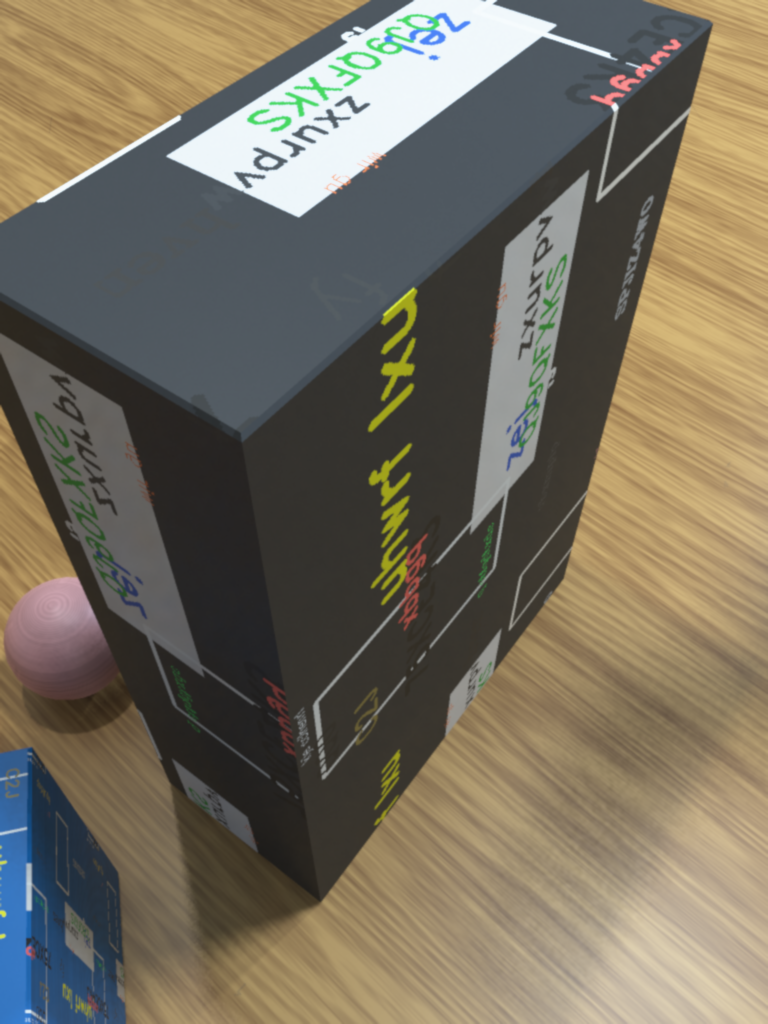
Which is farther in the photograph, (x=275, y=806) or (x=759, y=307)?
(x=759, y=307)

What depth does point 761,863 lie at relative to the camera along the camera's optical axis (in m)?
0.307

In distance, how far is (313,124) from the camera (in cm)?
17.8

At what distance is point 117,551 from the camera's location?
193mm

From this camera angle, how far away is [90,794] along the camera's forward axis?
320mm

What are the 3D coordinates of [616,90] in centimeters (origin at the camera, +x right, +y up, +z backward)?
(4.6, 8.3, -18.6)

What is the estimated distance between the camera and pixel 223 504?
0.146m

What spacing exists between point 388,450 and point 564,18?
10.9 cm

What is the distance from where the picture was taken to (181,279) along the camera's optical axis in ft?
0.491

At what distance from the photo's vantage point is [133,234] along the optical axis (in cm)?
15.7

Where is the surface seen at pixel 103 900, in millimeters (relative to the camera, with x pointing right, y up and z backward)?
(-82, -113, -275)

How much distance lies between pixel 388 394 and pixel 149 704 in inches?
5.68

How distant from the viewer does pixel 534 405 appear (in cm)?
23.2

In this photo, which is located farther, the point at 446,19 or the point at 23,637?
the point at 23,637

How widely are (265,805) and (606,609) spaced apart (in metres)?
0.166

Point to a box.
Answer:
(343,384)

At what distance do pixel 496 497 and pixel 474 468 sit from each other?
0.028 metres

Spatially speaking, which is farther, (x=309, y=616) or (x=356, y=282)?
(x=309, y=616)
